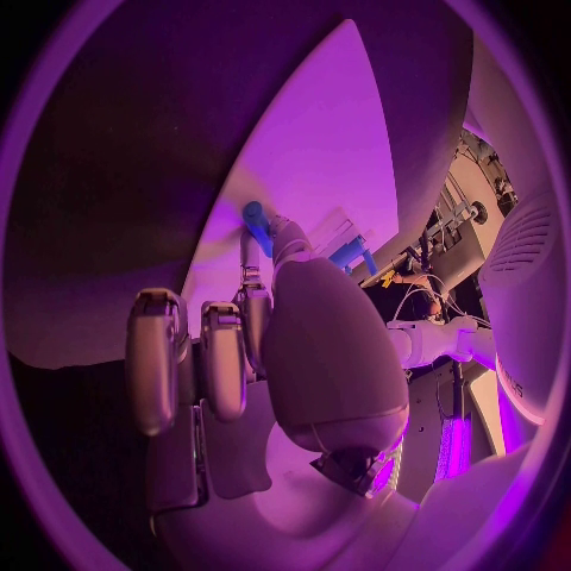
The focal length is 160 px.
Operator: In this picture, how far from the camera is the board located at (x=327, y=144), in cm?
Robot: about 8.5 cm
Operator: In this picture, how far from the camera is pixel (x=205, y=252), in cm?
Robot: about 12.0 cm
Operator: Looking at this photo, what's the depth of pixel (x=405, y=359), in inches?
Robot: about 13.1 in
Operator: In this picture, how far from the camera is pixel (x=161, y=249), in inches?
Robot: about 3.9 in
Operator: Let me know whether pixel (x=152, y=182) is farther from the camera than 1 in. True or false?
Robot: true
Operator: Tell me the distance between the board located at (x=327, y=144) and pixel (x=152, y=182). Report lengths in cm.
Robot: about 10.4 cm
